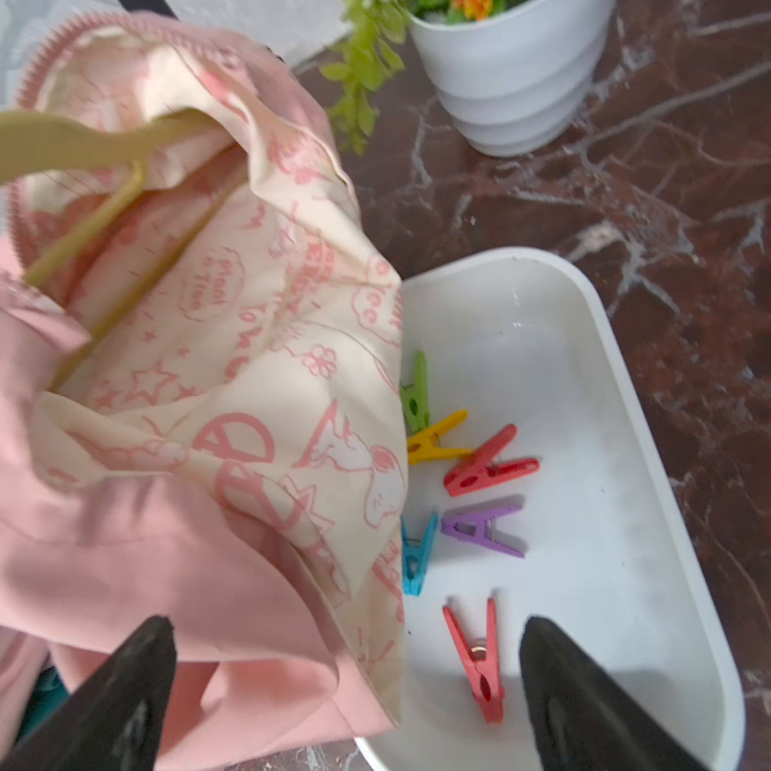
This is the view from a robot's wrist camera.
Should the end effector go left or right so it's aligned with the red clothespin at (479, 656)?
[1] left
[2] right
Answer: [2] right
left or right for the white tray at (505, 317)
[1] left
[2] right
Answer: [2] right
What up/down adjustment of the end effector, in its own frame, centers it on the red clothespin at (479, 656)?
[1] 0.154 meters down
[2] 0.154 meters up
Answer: [1] 0.154 meters down
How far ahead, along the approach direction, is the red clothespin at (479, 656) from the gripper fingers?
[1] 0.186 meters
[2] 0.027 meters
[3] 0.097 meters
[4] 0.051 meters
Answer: [3] 0.097 meters
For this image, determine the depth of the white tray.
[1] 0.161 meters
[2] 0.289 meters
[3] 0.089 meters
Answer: [2] 0.289 meters
